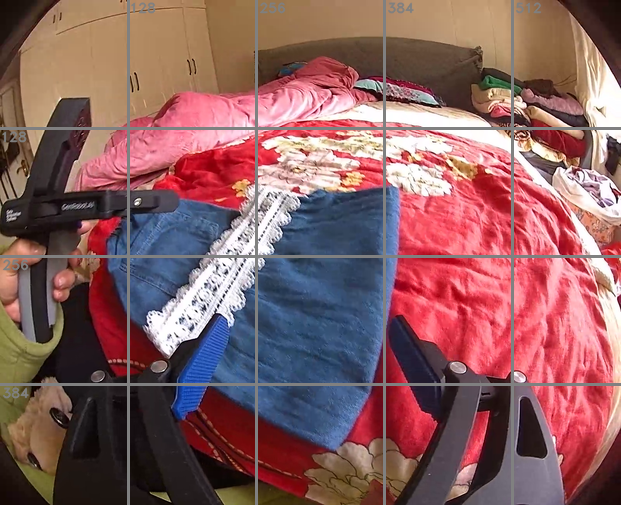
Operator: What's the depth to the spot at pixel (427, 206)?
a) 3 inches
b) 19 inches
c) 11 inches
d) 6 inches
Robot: c) 11 inches
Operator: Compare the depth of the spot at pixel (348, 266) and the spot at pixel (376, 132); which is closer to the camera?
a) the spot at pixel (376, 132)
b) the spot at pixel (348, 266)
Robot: b) the spot at pixel (348, 266)
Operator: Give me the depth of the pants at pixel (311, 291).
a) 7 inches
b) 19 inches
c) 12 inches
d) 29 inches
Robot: a) 7 inches
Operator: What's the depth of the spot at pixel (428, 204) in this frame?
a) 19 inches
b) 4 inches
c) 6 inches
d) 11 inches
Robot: d) 11 inches
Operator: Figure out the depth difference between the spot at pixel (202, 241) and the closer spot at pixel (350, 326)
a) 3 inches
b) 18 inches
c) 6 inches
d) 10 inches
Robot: a) 3 inches
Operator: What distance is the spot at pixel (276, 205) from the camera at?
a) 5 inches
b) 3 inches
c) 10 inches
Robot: c) 10 inches
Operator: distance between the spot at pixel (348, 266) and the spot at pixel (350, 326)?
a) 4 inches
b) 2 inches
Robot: b) 2 inches
